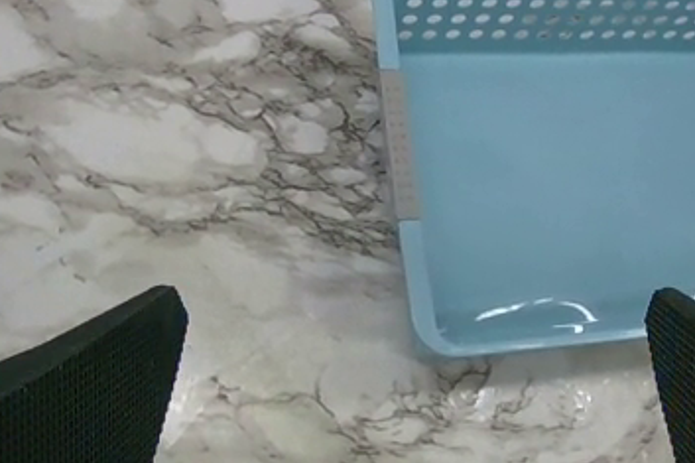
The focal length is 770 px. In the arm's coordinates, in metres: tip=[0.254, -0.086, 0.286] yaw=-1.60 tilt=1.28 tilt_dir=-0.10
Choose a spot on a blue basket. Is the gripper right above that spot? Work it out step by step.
Blue basket: at (611, 134)
Where the gripper would land: (315, 445)
Gap right in the image ≈ 0.176 m
Gap up in the image ≈ 0.195 m
Image right, in the arm's axes = (cos(yaw), sin(yaw)) = (cos(-1.60), sin(-1.60)) = (-0.029, -1.000)
Image up, in the arm's axes = (-sin(yaw), cos(yaw)) = (1.000, -0.029)
Move = gap right × image right + gap up × image up = 0.176 × (-0.029, -1.000) + 0.195 × (1.000, -0.029) = (0.190, -0.182) m
New position = tip + move = (0.254, -0.086) + (0.190, -0.182) = (0.444, -0.268) m
Distance to move = √(0.190² + (-0.182)²) = 0.263 m
Lined up (within 0.02 m)? 0.263 ≥ 0.02, so no
